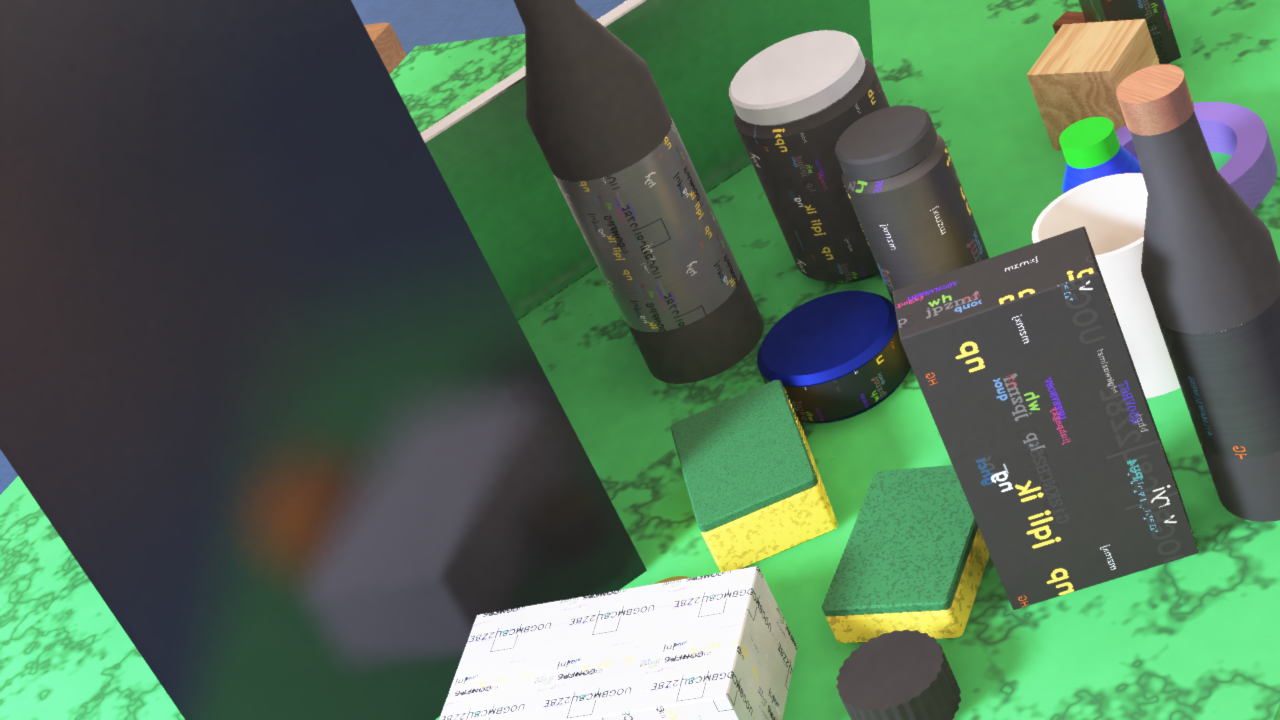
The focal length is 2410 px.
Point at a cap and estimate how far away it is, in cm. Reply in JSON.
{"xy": [899, 679], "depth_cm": 112.0}
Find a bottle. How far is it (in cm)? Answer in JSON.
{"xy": [1210, 292], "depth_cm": 107.3}
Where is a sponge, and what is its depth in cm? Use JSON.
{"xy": [908, 559], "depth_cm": 118.9}
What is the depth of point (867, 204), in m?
1.342
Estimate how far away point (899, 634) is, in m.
1.145
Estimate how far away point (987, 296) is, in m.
1.080
